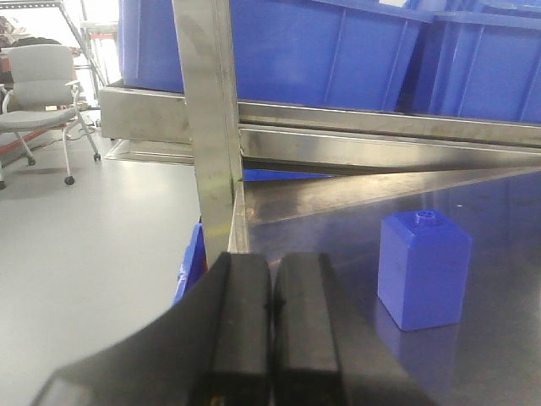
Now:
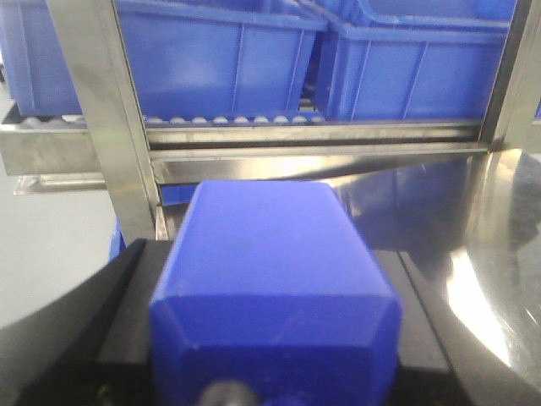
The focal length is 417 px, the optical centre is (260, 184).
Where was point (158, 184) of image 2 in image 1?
[242, 157]
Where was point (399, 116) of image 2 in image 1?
[515, 117]
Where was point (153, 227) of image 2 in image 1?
[231, 206]
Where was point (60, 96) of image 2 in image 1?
[162, 69]
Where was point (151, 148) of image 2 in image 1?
[240, 121]
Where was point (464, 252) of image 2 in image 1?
out of view
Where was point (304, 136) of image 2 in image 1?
[403, 126]
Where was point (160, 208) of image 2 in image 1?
[241, 184]
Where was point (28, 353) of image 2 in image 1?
on the gripper
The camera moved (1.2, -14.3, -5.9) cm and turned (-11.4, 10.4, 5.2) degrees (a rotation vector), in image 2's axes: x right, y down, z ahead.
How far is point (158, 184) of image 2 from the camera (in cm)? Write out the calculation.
Same point in image 1: (242, 157)
Lens distortion: small
Corrected for the turn = (242, 157) rotated by (11.4, -10.4, -5.2) degrees = (156, 75)
Parallax in y = 75 - 184 = -109 px
Pixels from centre = 75 - 184 = -109 px
Depth = (focal length · move down - pixels from centre · move ahead) / parallax = (417 · (-14.3) - (-109) · (-5.9)) / (-109) = (-5963.1 - 643.1) / (-109) = -6606.2 / (-109) = 60.6 cm
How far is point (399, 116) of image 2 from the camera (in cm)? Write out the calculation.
Same point in image 1: (515, 117)
Lens distortion: small
Corrected for the turn = (515, 117) rotated by (11.4, -10.4, -5.2) degrees = (421, 19)
Parallax in y = 19 - 116 = -97 px
Pixels from centre = 19 - 184 = -165 px
Depth = (focal length · move down - pixels from centre · move ahead) / parallax = (417 · (-14.3) - (-165) · (-5.9)) / (-97) = (-5963.1 - 973.5) / (-97) = -6936.6 / (-97) = 71.5 cm
